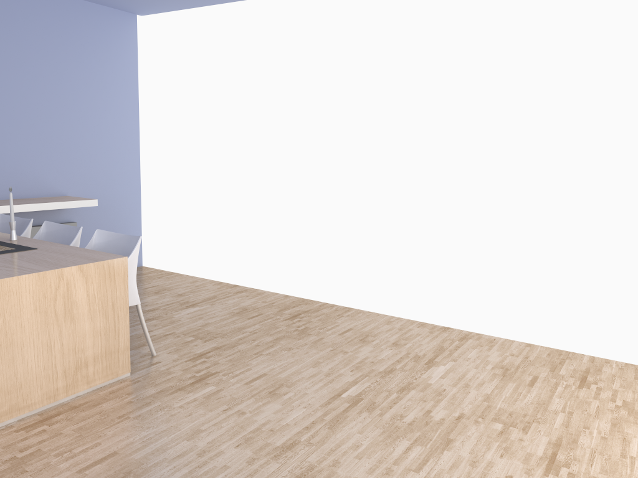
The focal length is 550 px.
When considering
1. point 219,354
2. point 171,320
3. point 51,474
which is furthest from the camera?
point 171,320

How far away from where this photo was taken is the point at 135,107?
591cm

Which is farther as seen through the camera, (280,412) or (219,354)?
(219,354)

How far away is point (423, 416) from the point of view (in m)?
2.87

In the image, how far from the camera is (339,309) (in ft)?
15.6

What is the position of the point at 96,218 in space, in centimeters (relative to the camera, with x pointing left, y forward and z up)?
(227, 566, 21)

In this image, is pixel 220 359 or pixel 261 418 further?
pixel 220 359

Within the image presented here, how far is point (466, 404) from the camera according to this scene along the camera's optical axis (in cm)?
302

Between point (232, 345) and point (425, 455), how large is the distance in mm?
1726

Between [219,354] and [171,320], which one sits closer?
[219,354]

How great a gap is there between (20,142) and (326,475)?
4.16 metres

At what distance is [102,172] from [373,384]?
3818 millimetres

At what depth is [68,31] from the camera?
17.0 feet

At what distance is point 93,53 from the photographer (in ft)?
17.8

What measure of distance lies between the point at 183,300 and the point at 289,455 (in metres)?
2.67

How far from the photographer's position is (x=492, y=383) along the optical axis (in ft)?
10.9

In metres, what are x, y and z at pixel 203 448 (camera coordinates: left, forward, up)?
(0.52, 2.51, -0.95)

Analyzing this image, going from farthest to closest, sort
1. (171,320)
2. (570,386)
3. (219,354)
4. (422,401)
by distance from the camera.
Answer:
(171,320), (219,354), (570,386), (422,401)

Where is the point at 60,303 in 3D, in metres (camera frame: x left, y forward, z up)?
(1.33, 2.83, -0.33)

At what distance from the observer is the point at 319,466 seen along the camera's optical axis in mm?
2391

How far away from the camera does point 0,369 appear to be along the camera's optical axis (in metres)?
2.61

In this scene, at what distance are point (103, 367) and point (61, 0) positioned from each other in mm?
3716

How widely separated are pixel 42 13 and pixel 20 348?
140 inches
